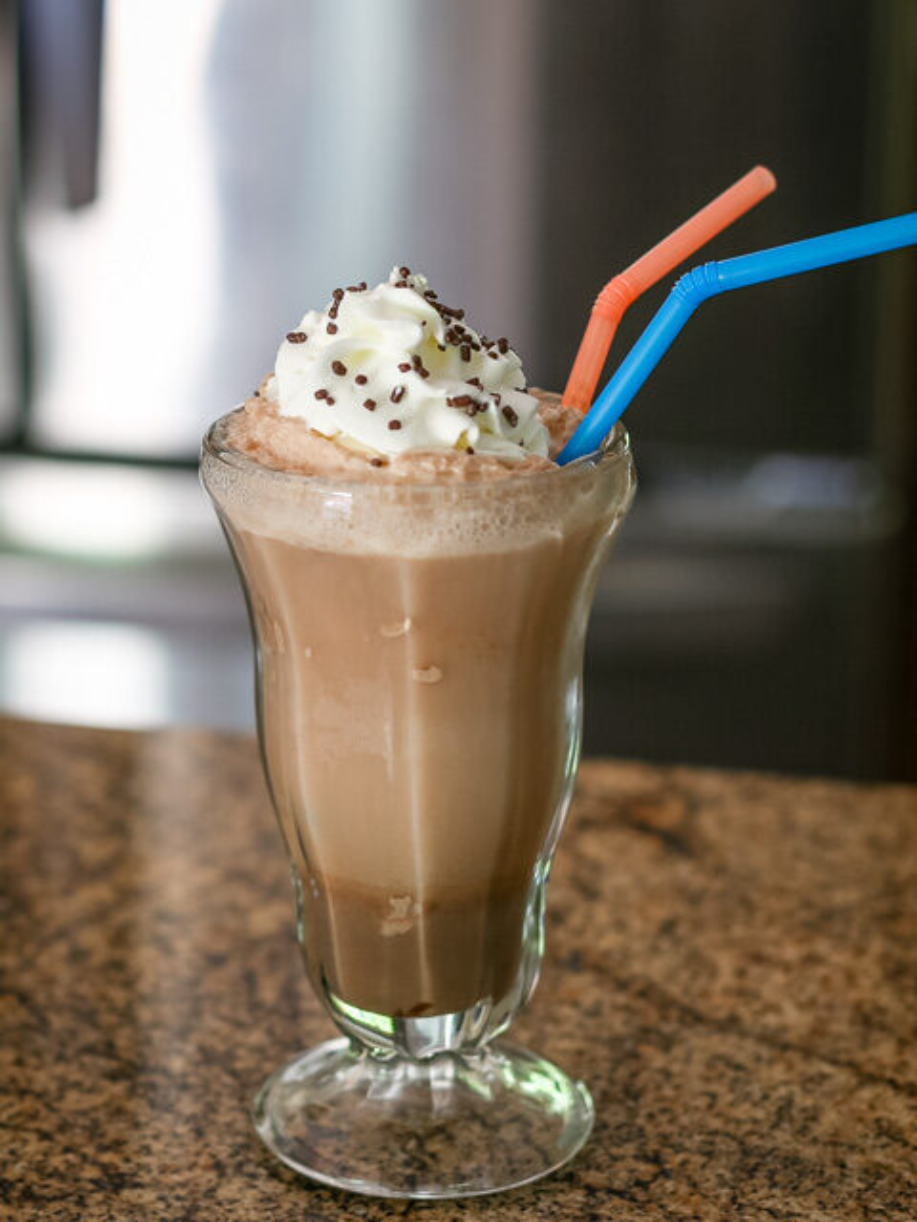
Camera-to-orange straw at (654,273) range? 0.590 meters.
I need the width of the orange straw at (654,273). 0.007 meters.
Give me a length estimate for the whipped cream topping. 0.058 meters.
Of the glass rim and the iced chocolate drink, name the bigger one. The iced chocolate drink.
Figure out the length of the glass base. 0.077 meters.
